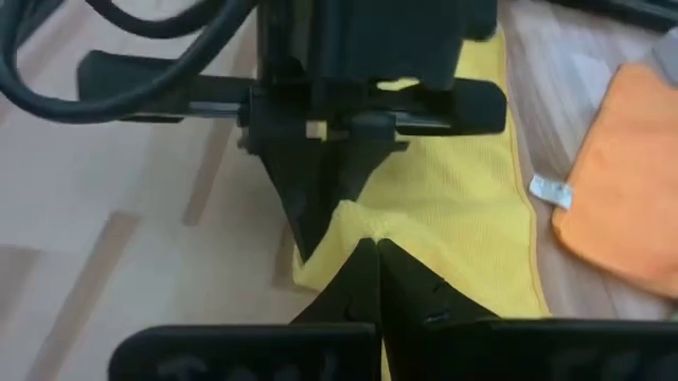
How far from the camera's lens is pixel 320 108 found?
0.482 ft

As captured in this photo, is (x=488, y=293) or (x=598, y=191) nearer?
(x=488, y=293)

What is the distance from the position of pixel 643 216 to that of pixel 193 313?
312mm

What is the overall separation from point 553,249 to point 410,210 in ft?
0.34

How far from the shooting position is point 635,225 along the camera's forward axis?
0.25 meters

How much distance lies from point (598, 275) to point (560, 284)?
0.03 metres

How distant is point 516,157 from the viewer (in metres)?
0.26

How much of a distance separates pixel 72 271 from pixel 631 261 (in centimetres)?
32.7

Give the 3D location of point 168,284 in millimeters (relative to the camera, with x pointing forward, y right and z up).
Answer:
(165, -82, -44)

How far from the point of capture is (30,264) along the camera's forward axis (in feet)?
0.51

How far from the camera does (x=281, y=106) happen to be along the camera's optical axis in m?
0.14

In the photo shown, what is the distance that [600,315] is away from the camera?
0.685 feet

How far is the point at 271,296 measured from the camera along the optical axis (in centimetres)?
17.3

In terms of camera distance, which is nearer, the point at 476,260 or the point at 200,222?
the point at 200,222

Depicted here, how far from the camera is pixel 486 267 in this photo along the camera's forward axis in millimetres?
208

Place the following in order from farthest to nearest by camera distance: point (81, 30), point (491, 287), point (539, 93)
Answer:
1. point (539, 93)
2. point (81, 30)
3. point (491, 287)

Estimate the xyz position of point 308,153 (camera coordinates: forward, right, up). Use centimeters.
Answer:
(15.1, -1.3, 1.7)

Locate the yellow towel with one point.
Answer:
(355,218)
